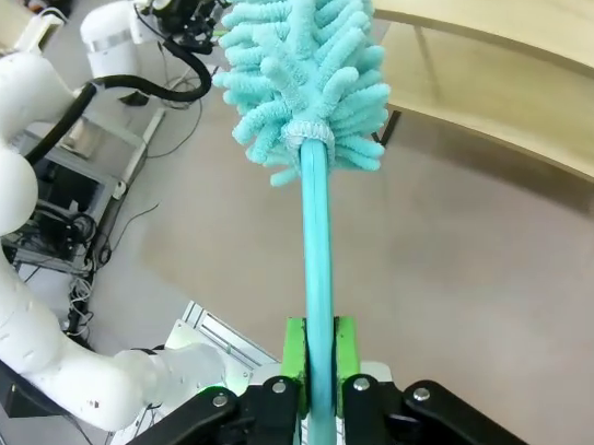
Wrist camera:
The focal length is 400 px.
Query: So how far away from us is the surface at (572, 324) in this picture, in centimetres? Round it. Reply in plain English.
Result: From the lens, the surface at (572, 324) is about 46 cm away.
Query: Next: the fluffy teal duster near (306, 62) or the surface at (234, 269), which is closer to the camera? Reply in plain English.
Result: Measured from the camera, the closer of the fluffy teal duster near (306, 62) and the surface at (234, 269) is the fluffy teal duster near (306, 62).
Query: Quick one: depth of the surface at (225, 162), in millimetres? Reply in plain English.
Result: Measured from the camera, the surface at (225, 162) is 773 mm away.
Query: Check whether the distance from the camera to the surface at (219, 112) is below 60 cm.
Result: no
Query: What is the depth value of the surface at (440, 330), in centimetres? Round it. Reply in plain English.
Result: Measured from the camera, the surface at (440, 330) is 54 cm away.
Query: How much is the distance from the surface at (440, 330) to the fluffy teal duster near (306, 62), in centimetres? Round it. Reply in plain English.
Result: The estimated distance from the fluffy teal duster near (306, 62) to the surface at (440, 330) is 50 cm.
